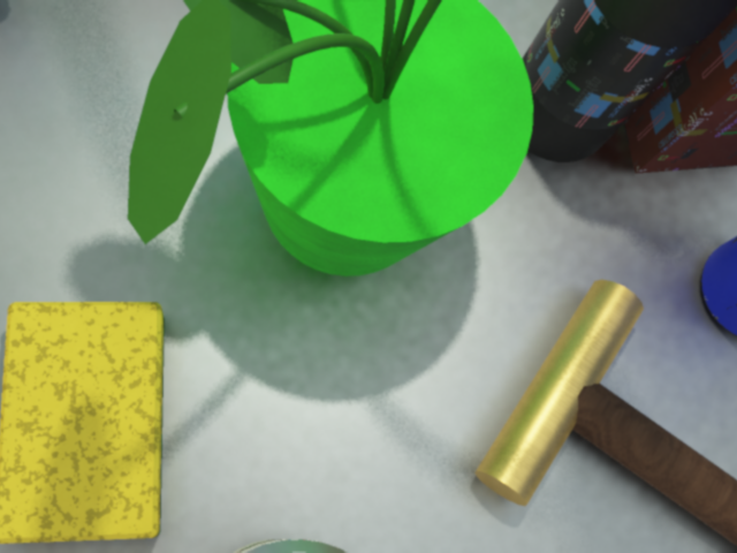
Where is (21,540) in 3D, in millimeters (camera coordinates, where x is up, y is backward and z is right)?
(-106, -360, -139)

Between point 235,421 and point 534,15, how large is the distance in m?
0.269

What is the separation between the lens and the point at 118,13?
0.455m

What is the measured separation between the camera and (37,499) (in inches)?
14.32

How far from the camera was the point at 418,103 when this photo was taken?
0.347 meters

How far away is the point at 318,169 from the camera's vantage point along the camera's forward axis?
0.333 meters

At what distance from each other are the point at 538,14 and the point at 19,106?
0.899 feet

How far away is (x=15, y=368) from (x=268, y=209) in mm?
126

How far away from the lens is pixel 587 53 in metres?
0.383

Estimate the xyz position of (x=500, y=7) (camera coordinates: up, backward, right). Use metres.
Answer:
(0.145, -0.491, 0.071)

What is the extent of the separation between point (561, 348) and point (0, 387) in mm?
253

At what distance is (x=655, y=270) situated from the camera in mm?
462

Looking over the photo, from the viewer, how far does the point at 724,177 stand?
0.483 m

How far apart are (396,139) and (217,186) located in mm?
128

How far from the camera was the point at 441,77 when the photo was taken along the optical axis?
352 mm

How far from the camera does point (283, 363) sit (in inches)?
16.50

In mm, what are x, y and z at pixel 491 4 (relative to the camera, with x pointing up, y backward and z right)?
(147, -491, 66)
